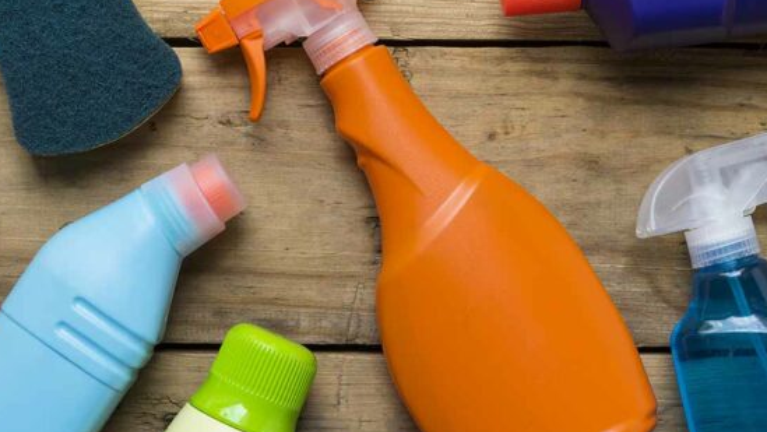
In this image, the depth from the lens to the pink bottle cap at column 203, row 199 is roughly 67 cm.
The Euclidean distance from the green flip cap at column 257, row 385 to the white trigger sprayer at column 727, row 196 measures 22 cm.
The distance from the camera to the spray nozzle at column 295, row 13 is 68 cm.
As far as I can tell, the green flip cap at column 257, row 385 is 65 cm from the camera.
